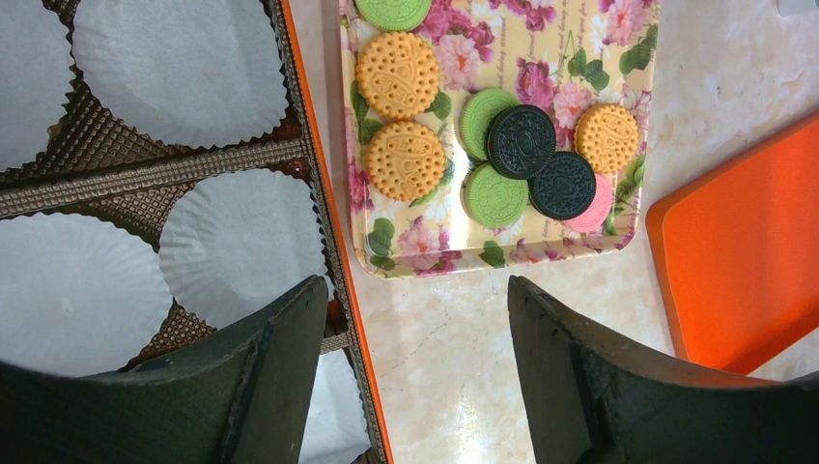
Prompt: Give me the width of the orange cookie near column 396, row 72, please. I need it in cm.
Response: 4.8 cm.

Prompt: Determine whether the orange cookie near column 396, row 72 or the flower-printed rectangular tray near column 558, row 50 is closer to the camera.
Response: The orange cookie.

